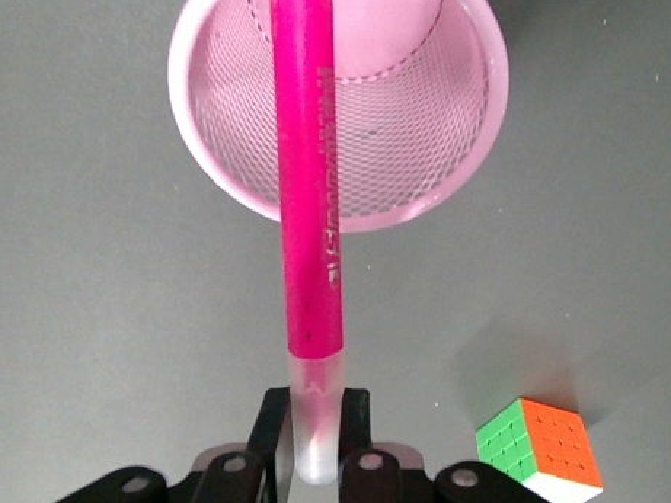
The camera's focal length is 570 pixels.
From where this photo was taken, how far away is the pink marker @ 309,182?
0.134 metres.
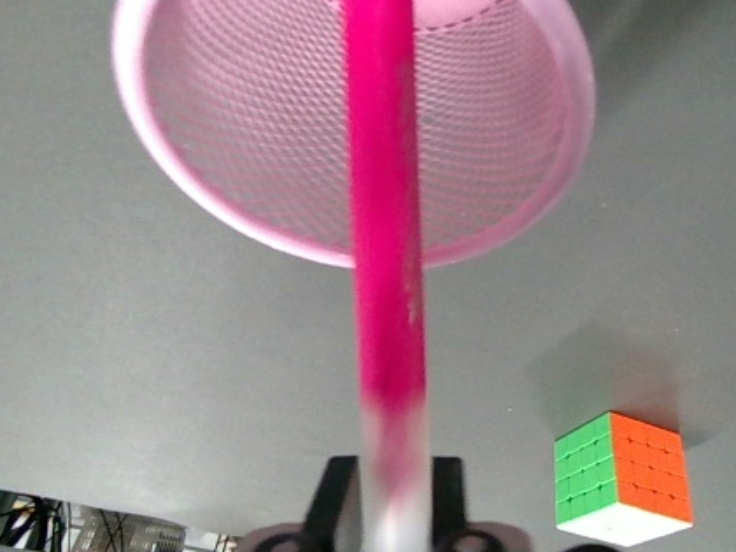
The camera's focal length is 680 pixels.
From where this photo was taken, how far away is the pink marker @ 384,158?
0.129 metres.
